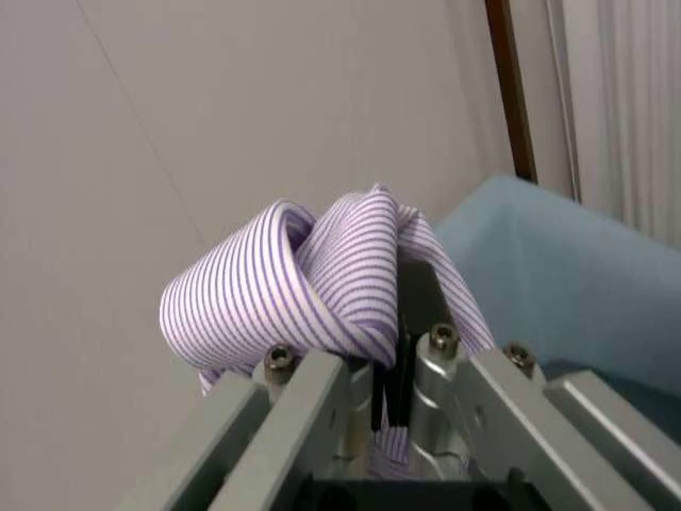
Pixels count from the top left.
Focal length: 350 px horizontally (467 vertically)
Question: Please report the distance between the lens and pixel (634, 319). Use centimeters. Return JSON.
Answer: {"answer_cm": 68.9}

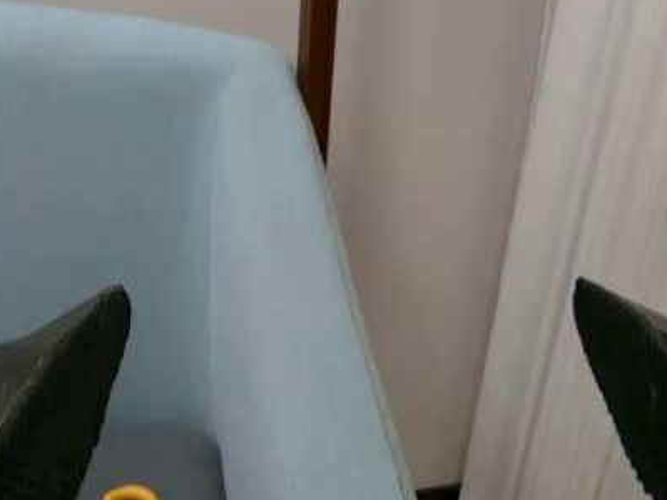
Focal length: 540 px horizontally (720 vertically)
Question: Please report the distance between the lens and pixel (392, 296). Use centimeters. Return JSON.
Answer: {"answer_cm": 98.7}

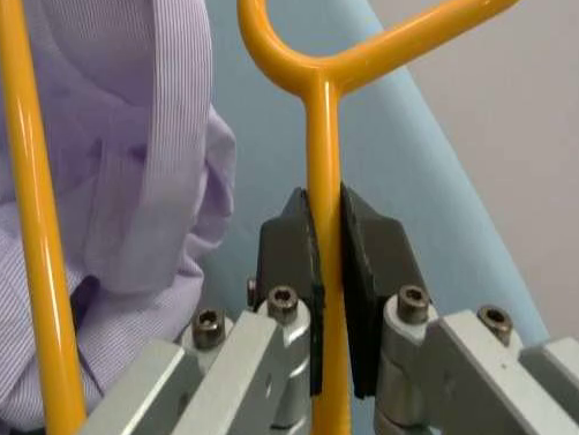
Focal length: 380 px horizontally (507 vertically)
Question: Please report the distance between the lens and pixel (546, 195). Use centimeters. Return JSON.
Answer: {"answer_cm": 59.6}

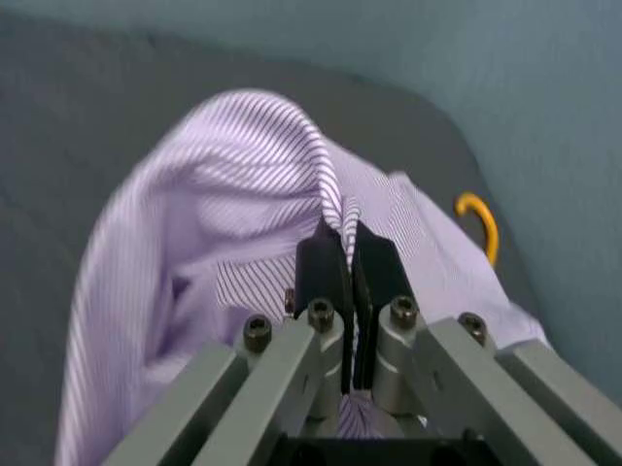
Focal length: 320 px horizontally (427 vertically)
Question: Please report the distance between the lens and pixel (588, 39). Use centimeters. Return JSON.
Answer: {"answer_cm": 34.7}

